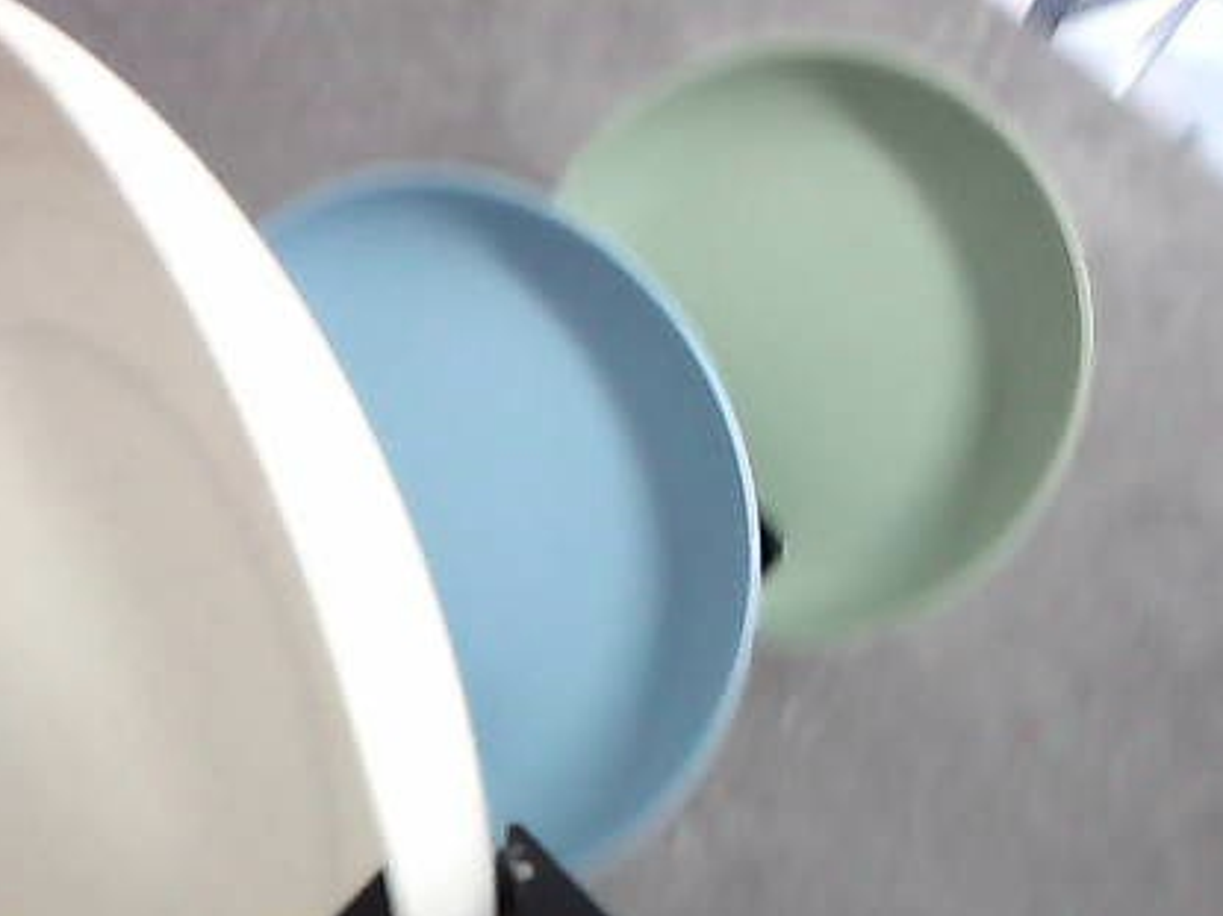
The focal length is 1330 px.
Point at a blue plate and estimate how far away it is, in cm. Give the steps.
Location: (537, 387)
Edge pixels: (440, 171), (683, 797)
Size in the image = sqrt((683 - 440)^2 + (797 - 171)^2) = 672 px
Real size ≈ 17.0 cm
Distance = focal length * real size / size in the image = 1330 * 17.0 / 672 = 33.6 cm
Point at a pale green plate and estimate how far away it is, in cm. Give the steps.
Location: (864, 245)
Edge pixels: (739, 53), (985, 569)
Size in the image = sqrt((985 - 739)^2 + (569 - 53)^2) = 572 px
Real size ≈ 18.1 cm
Distance = focal length * real size / size in the image = 1330 * 18.1 / 572 = 42.1 cm
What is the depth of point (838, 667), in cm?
51.5
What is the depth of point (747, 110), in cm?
43.7
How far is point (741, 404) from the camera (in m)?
0.466
